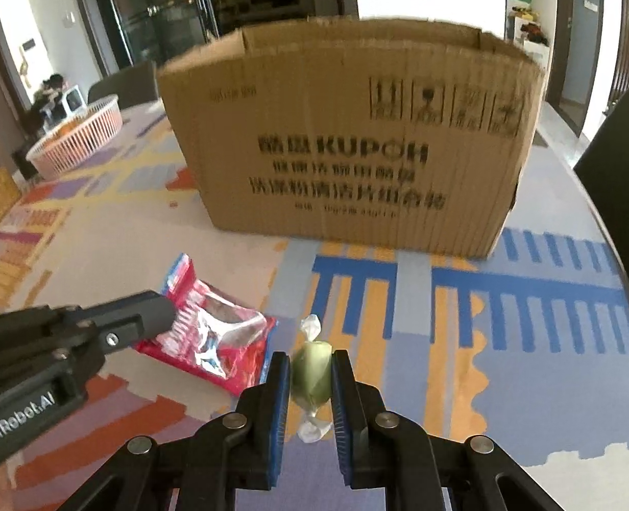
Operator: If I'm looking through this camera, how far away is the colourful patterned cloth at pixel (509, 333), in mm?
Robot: 176 mm
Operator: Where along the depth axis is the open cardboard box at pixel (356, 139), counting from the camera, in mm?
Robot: 169 mm
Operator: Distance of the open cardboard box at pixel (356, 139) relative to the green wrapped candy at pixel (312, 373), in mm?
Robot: 127 mm
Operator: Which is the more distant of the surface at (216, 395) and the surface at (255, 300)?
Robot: the surface at (255, 300)
